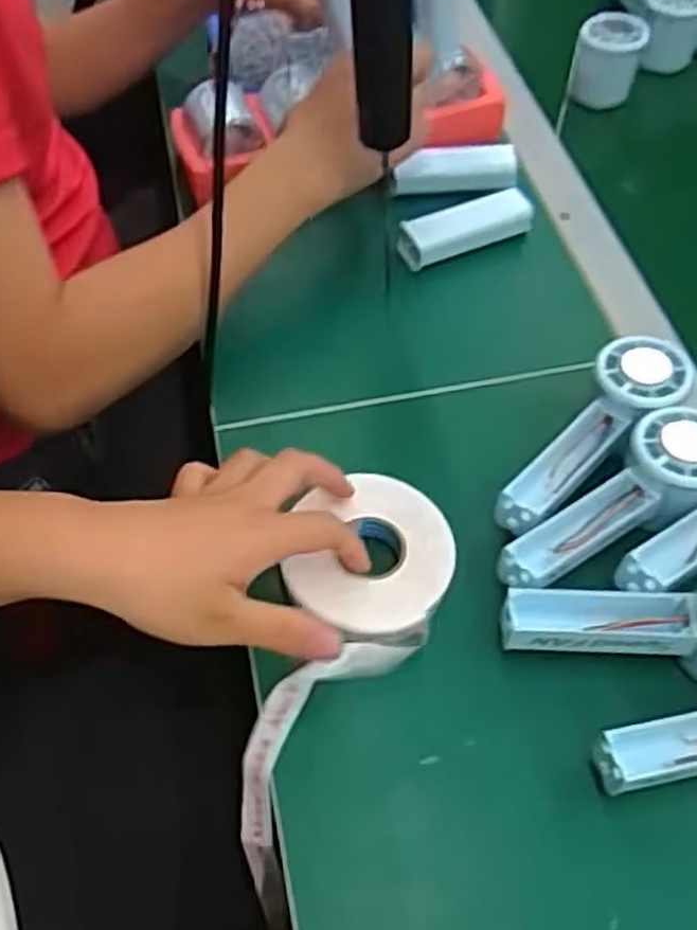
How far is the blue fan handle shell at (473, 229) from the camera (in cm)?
67.1
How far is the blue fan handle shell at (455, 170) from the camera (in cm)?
71.2
